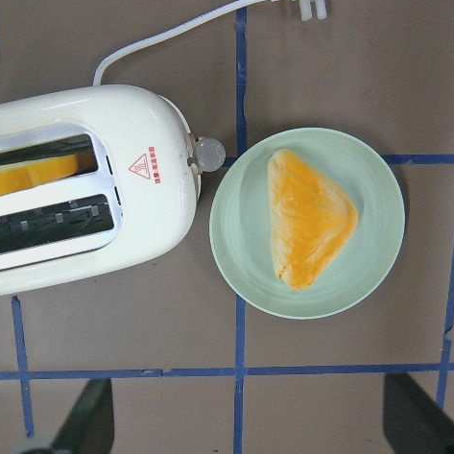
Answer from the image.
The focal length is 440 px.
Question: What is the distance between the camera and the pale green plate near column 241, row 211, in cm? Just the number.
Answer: 45.9

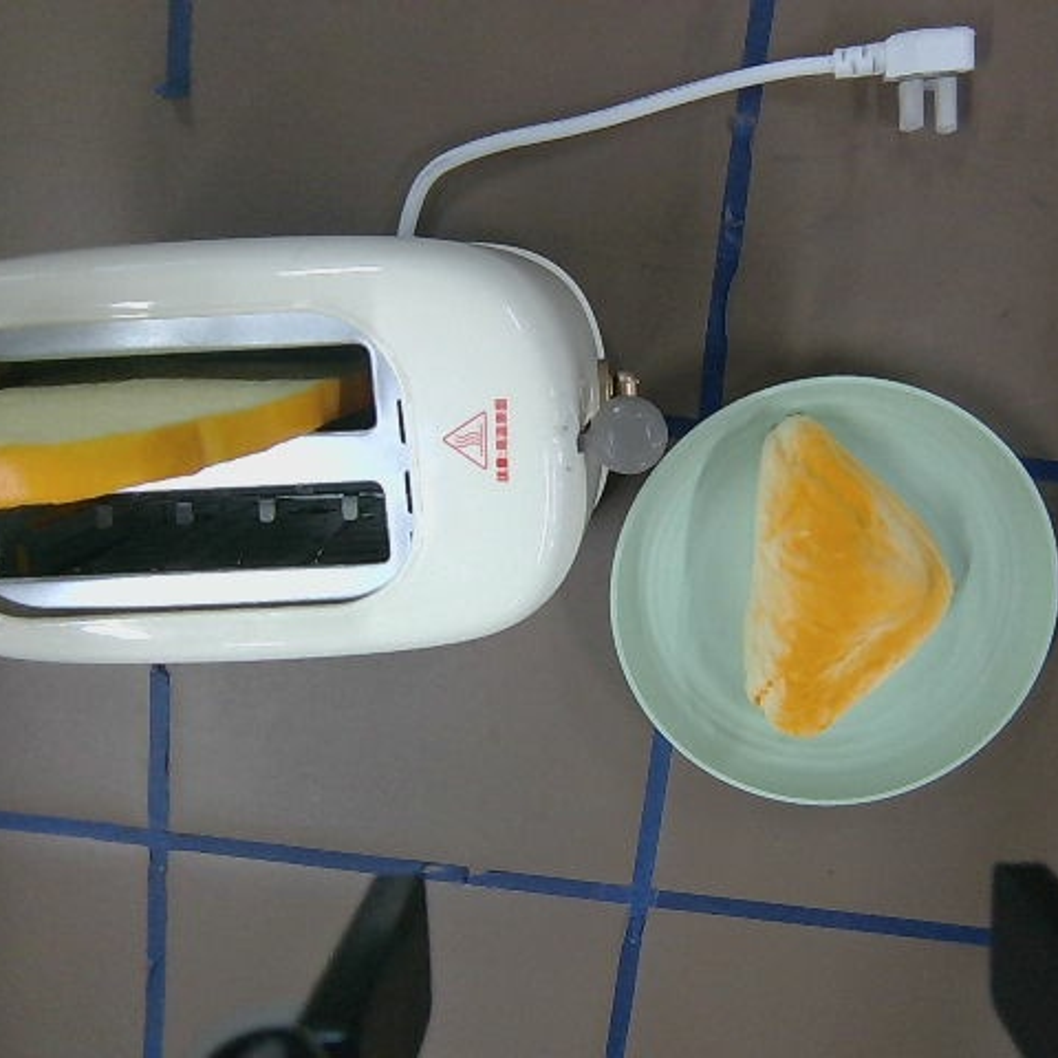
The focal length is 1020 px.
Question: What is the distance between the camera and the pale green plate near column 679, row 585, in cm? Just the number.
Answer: 46.8

